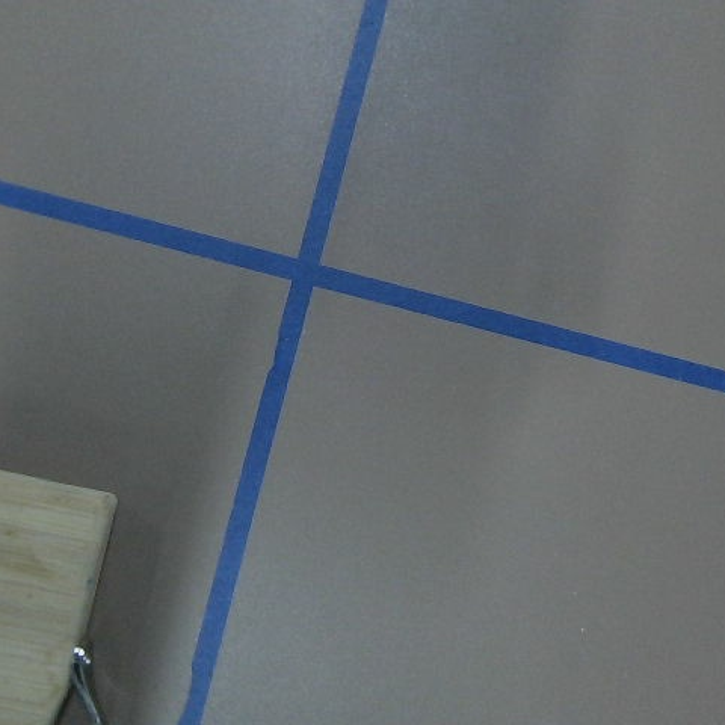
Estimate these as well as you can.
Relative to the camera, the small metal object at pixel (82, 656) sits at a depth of 0.290 meters.
